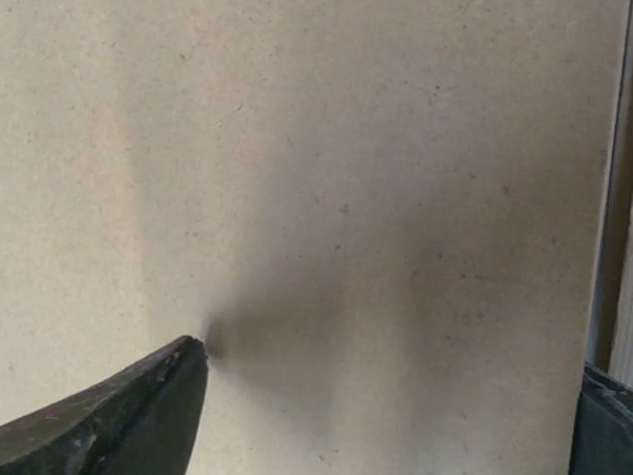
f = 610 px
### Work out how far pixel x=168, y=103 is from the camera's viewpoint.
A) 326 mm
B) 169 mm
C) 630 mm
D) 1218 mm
B)

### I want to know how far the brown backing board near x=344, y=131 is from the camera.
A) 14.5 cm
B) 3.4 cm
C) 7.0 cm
A)

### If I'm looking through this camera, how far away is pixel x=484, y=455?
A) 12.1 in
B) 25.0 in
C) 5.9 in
C)

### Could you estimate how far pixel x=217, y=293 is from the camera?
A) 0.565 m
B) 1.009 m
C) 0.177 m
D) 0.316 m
C)

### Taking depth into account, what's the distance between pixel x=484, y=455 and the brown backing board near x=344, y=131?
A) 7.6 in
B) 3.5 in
B)

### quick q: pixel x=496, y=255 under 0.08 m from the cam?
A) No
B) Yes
A)

